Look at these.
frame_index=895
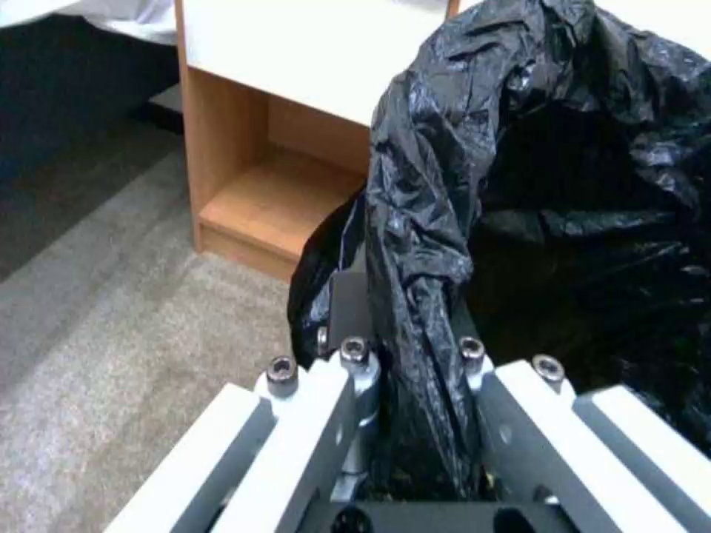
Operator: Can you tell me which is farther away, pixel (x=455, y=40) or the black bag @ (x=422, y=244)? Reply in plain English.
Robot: Pixel (x=455, y=40) is farther.
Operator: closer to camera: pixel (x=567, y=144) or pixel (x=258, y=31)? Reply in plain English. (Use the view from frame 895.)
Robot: That would be pixel (x=567, y=144).
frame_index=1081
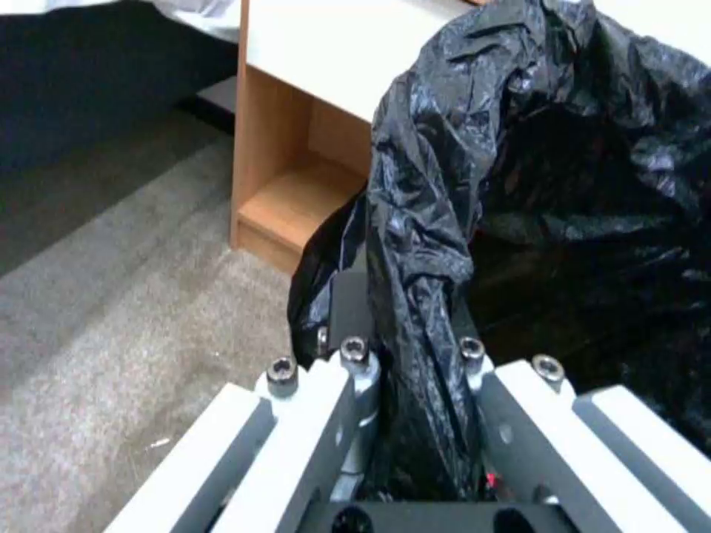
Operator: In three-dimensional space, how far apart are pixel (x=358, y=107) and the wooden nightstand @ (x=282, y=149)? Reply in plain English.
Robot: I'd say 29.2 cm.
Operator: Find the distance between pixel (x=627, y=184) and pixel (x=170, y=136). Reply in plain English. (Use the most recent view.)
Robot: 96.7 cm
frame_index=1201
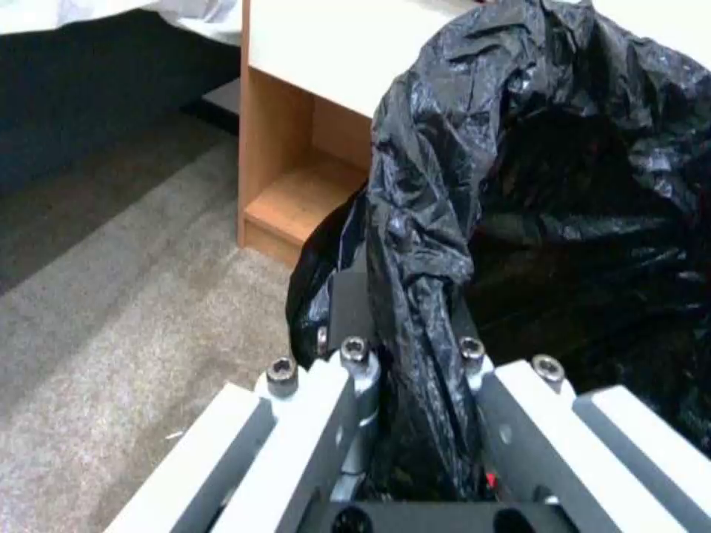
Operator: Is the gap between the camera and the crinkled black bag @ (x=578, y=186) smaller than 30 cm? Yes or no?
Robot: Yes
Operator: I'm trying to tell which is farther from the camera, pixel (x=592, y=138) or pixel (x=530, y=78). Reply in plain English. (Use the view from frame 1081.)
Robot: Pixel (x=592, y=138) is the more distant one.
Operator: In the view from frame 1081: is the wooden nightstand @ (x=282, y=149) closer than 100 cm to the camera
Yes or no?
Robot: Yes
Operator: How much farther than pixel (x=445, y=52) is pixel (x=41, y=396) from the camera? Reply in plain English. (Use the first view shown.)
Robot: I'd say 36.0 cm.
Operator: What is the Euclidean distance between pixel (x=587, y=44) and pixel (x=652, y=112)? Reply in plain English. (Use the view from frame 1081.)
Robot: Approximately 3.8 cm.
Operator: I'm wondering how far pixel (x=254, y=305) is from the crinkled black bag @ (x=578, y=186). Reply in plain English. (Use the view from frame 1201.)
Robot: It's about 55.8 cm.
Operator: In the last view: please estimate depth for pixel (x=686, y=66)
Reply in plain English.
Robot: Looks like 14.4 cm.
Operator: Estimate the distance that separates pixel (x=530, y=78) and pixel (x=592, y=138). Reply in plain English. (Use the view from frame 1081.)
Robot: approx 4.6 cm
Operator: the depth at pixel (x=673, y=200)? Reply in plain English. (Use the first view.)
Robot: It's about 15.3 cm away.
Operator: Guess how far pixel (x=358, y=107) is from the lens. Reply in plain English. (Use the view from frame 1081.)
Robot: I'd estimate 52.2 cm.
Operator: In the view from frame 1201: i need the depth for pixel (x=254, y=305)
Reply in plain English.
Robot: 64.0 cm or so.
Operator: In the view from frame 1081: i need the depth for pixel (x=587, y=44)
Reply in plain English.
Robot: Approximately 13.8 cm.
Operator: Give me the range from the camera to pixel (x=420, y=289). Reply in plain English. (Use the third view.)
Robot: That's 9.6 cm.
